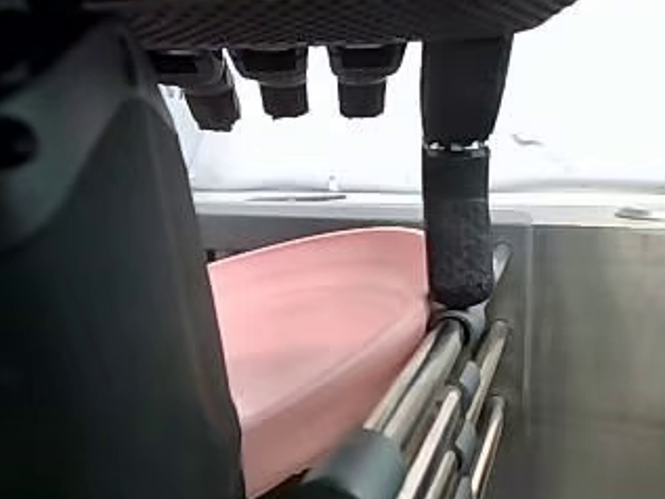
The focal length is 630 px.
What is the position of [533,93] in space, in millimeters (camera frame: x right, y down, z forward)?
(114, -89, 354)

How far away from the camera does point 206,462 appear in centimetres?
5.7

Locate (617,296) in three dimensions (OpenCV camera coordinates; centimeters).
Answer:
(10.5, 1.7, 23.2)

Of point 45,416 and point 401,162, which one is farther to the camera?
point 401,162

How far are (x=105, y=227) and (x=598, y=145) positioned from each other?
0.344m

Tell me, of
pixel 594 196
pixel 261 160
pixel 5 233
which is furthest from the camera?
pixel 261 160

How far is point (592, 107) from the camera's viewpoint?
34.3 cm

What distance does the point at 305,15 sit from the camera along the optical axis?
2.78 inches

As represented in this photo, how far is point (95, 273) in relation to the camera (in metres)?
0.046

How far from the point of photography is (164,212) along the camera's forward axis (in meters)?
0.053

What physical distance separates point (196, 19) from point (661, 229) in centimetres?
20.3

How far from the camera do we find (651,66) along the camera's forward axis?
32.9 centimetres

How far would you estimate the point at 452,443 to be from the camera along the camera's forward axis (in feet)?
0.391

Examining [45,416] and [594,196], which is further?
[594,196]

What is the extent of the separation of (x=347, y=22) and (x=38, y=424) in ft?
0.172

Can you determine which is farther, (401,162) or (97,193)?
(401,162)

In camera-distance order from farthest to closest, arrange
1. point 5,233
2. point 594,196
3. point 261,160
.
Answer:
point 261,160
point 594,196
point 5,233

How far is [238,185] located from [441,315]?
32.2 cm

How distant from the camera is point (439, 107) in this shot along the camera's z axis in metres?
0.128

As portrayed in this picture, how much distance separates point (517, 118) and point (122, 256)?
34.3cm

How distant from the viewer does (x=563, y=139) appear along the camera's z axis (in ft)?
1.155

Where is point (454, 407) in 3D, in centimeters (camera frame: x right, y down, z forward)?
(2.3, 2.9, 11.8)
